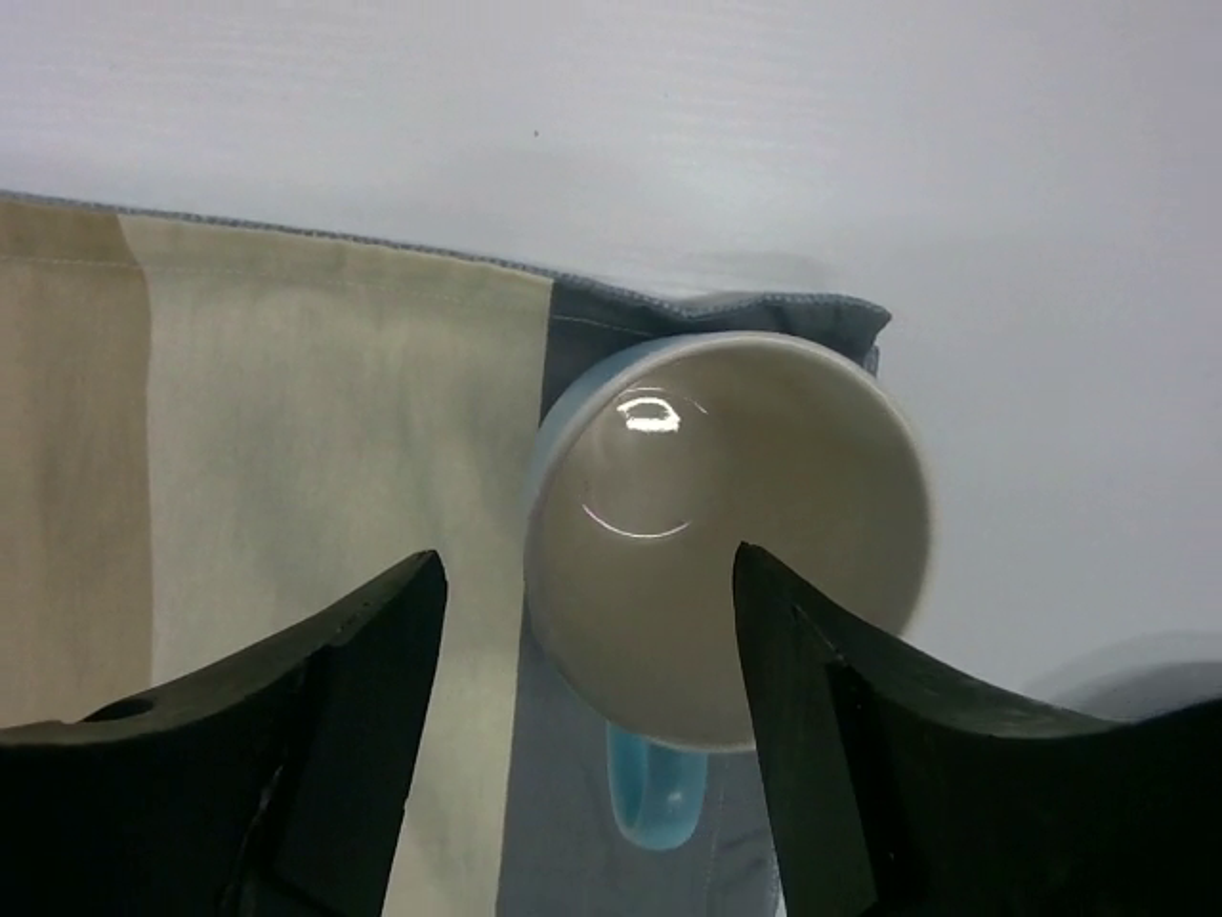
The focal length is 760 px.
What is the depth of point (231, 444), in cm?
21.3
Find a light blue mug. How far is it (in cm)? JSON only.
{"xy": [694, 447], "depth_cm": 22.6}
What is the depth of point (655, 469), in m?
0.228
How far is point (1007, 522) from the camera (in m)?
0.267
